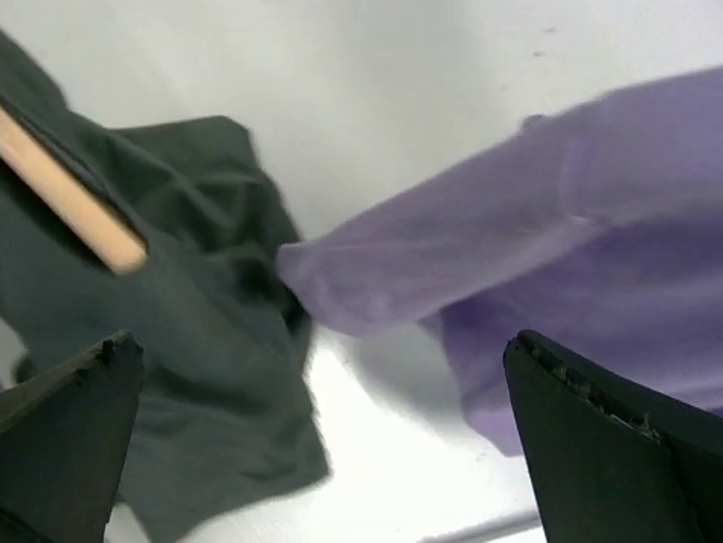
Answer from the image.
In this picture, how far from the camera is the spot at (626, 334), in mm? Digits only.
198

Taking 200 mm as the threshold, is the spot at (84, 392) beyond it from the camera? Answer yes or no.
no

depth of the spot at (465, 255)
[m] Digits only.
0.186

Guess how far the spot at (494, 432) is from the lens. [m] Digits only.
0.306

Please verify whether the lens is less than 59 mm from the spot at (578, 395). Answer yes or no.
no

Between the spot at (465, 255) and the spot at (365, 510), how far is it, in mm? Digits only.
296

